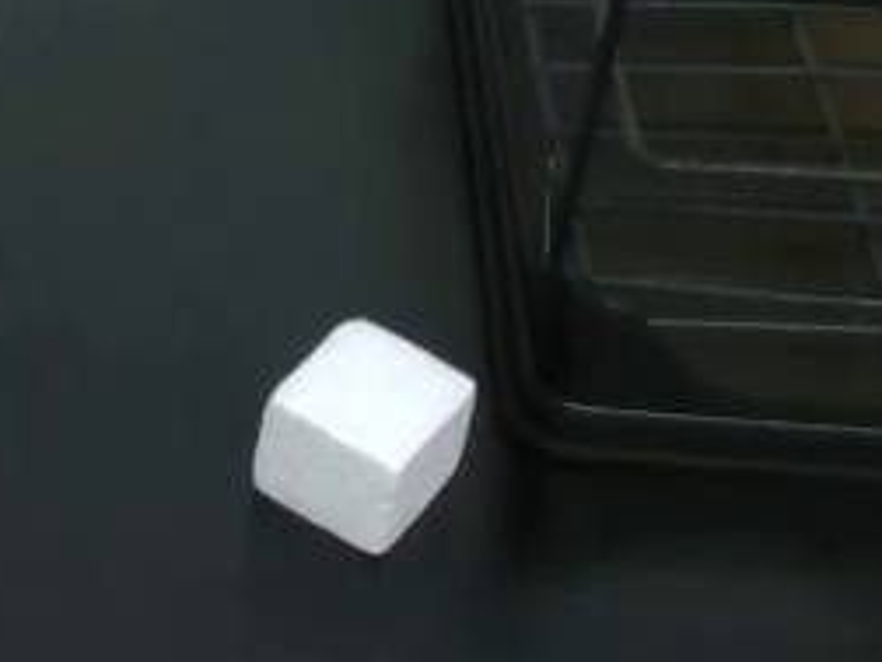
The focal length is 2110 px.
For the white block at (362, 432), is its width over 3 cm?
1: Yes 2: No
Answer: 1: Yes
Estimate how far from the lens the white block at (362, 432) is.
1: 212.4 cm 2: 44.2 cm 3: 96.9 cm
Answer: 2: 44.2 cm
